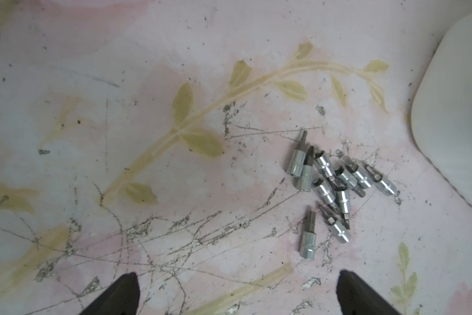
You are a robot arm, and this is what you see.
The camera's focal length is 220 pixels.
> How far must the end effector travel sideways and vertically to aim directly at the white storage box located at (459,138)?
0.167 m to the right and 0.026 m up
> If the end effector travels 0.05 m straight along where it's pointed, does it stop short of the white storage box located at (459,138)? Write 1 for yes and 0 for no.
1
